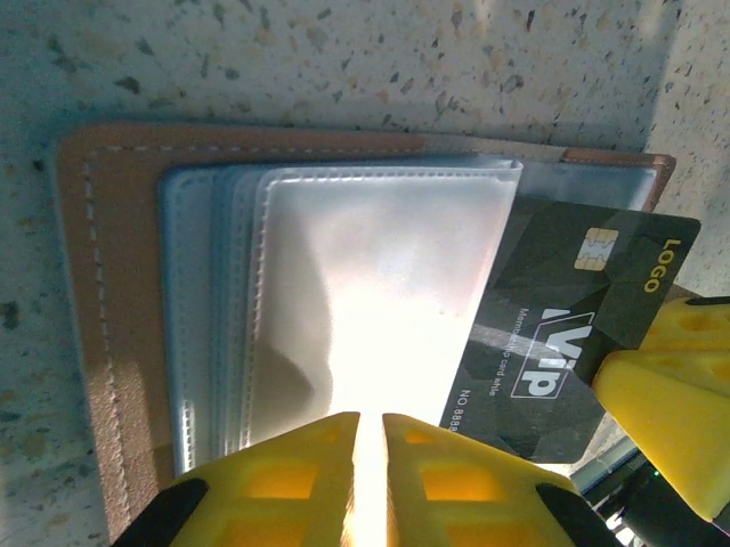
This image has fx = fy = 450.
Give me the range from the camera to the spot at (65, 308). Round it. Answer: 6 centimetres
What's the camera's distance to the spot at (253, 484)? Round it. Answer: 7 centimetres
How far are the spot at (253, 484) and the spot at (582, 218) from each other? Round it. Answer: 9 centimetres
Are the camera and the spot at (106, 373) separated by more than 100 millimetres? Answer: no
